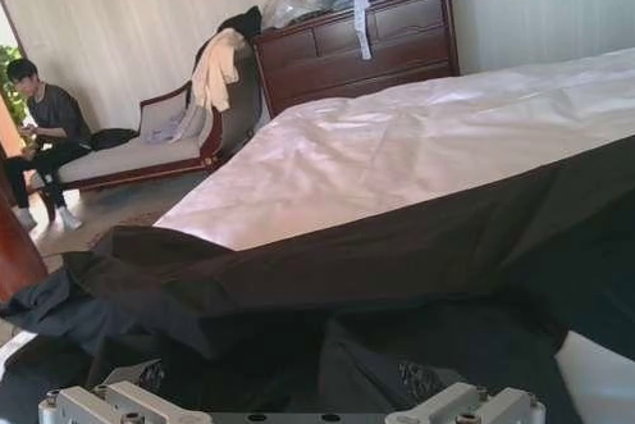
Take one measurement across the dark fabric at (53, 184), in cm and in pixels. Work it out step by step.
Actual size: about 42.1 cm
Edge pixels: (43, 150), (60, 205)
Size in the image = sqrt((60 - 43)^2 + (205 - 150)^2) = 58 px
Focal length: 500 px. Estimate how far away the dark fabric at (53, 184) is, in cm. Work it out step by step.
Distance = focal length * actual size / size in the image = 500 * 42.1 / 58 = 362.9 cm
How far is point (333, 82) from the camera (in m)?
3.046
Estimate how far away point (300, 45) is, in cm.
300.6
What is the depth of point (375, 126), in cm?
120.0
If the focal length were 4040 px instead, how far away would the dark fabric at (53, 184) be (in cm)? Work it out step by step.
Distance = focal length * actual size / size in the image = 4040 * 42.1 / 58 = 2932.5 cm
